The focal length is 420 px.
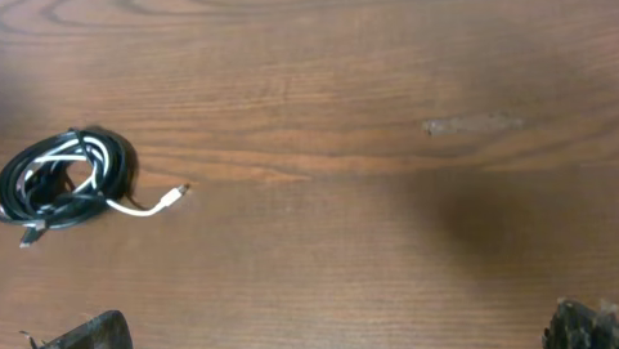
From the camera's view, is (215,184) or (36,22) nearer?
(215,184)

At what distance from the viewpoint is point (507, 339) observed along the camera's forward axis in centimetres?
27.6

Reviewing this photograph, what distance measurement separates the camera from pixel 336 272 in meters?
0.324

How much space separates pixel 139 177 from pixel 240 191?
106mm

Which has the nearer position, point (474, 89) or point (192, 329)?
point (192, 329)

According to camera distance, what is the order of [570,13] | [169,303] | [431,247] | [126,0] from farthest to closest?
[126,0]
[570,13]
[169,303]
[431,247]

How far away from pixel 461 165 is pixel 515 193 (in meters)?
0.047

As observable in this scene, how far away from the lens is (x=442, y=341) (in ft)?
0.937

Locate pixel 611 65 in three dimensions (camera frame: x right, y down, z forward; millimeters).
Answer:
(256, -93, 343)

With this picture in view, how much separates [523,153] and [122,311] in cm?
35.6

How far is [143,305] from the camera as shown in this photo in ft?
1.150

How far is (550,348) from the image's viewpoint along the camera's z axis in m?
0.091

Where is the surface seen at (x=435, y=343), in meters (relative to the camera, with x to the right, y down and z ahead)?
(0.090, 0.120, 0.286)

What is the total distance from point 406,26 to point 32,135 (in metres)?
0.409

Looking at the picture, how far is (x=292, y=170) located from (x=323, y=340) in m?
0.145

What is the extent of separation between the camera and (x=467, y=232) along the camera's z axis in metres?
0.313

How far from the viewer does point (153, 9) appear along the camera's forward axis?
1.651 feet

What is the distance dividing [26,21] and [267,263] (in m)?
0.465

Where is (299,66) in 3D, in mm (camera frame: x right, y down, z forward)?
(-9, -106, 419)

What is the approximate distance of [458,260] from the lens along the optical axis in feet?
1.005

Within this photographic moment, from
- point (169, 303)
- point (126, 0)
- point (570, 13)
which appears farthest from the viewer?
point (126, 0)

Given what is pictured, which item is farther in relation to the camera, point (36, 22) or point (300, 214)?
point (36, 22)

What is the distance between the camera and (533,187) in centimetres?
31.6
